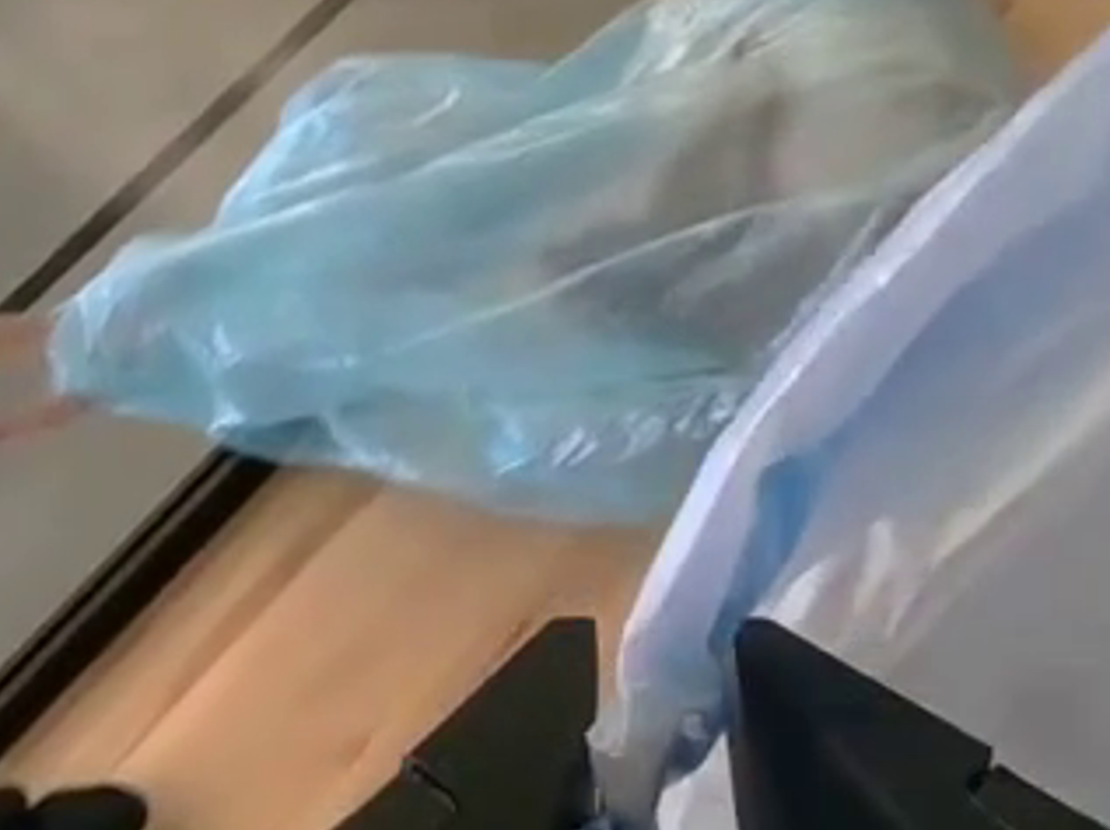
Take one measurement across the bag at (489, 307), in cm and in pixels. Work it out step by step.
Physical size: about 20.4 cm
Edge pixels: (436, 56), (533, 511)
Apparent size = sqrt((533 - 436)^2 + (511 - 56)^2) = 465 px
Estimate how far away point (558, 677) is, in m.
0.09
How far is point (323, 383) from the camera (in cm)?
47.6
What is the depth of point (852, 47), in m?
0.43
